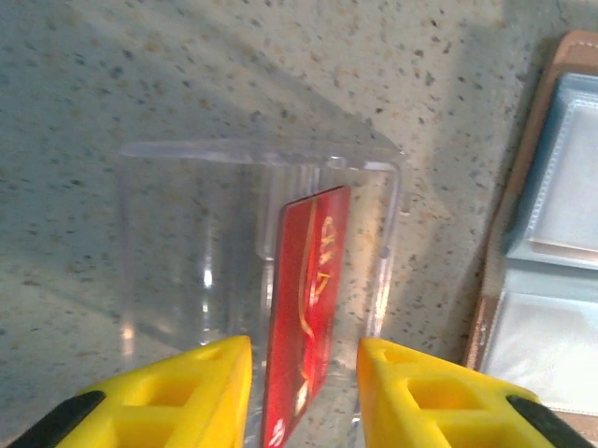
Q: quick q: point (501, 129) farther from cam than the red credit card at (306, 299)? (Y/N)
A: Y
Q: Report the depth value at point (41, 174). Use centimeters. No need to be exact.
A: 14 centimetres
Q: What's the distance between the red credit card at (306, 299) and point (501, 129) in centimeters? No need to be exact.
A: 10 centimetres
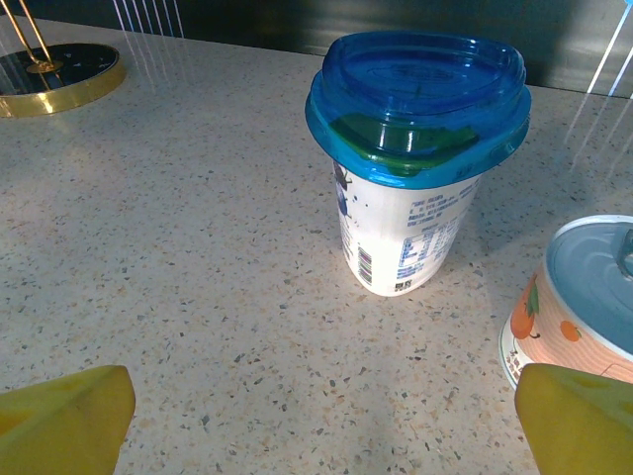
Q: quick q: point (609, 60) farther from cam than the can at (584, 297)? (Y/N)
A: Y
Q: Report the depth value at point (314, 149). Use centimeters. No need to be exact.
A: 32 centimetres
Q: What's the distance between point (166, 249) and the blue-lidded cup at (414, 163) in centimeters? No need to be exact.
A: 17 centimetres
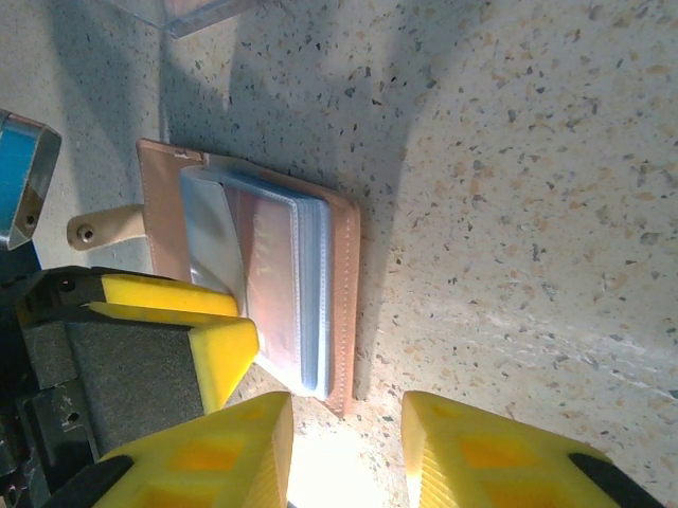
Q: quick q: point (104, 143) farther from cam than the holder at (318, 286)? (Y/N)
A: Y
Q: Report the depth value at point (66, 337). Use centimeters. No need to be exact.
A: 13 centimetres
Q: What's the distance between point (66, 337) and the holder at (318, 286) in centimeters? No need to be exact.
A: 9 centimetres
